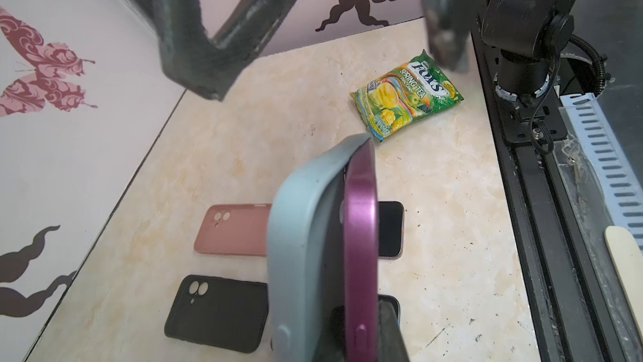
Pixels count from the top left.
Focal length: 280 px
**First claim: the green snack packet near 410,93 is nearer the camera than the purple phone. Second claim: the purple phone is nearer the camera than the green snack packet near 410,93. Which is false, the first claim or the second claim?
(A) the first claim
(B) the second claim**
A

**Suppose the image is rotated 180 degrees. Which of the purple phone or the green snack packet near 410,93 would end up nearer the bottom edge?
(A) the purple phone
(B) the green snack packet**
B

**Making a collage where they overlap and the real depth order is kept, which of the purple phone or the green snack packet near 410,93 goes in front?
(A) the purple phone
(B) the green snack packet**
A

**If the gripper ignored the item closer to the image's bottom edge, which of the purple phone or the green snack packet near 410,93 would it pick?
(A) the purple phone
(B) the green snack packet**
B

